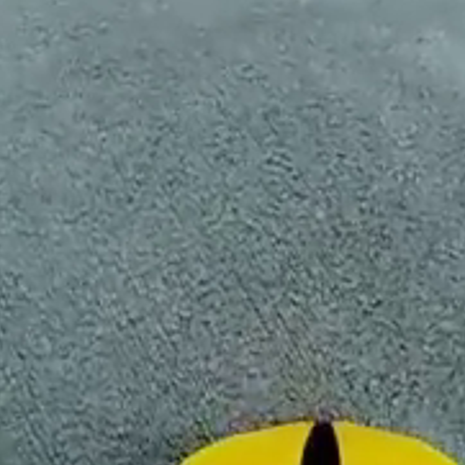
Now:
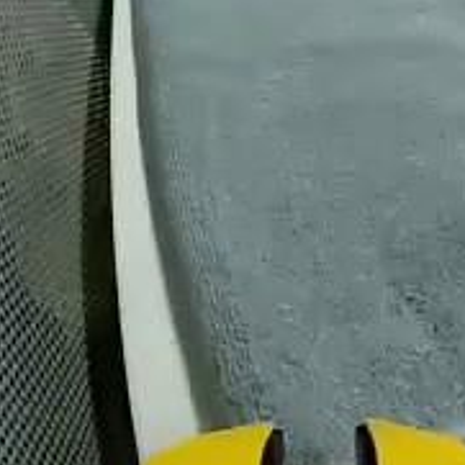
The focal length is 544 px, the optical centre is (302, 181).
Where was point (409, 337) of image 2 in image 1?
hidden
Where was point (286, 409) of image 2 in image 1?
out of view
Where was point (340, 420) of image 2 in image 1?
out of view
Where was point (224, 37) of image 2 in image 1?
out of view
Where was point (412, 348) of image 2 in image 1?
out of view
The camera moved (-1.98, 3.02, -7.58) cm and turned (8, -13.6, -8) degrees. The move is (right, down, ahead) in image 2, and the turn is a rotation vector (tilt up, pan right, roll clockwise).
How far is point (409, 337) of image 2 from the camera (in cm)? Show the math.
Match in image 1: hidden, so can't triangulate
Depth by eye: about 17.4 cm
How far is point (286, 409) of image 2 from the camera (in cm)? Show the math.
Match in image 1: out of view, so can't triangulate
Depth by eye: about 15.6 cm
